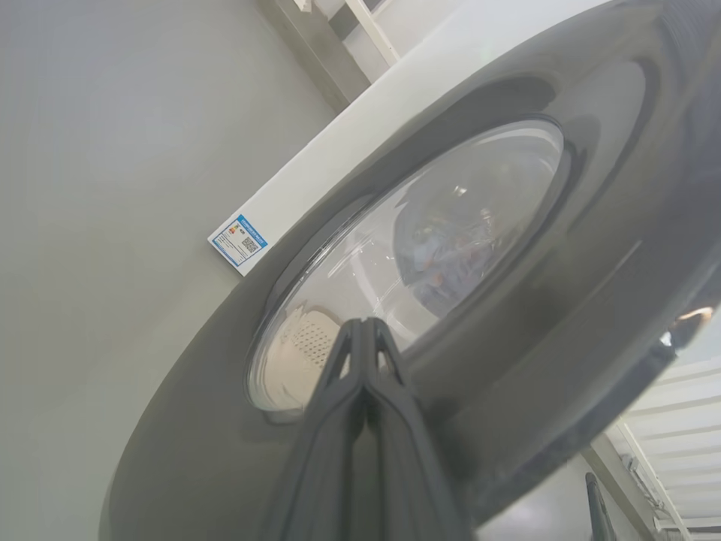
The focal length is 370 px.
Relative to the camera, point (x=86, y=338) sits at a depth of 528 millimeters.
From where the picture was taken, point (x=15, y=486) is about 397 millimeters away.
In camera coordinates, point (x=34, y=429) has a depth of 435 millimeters.
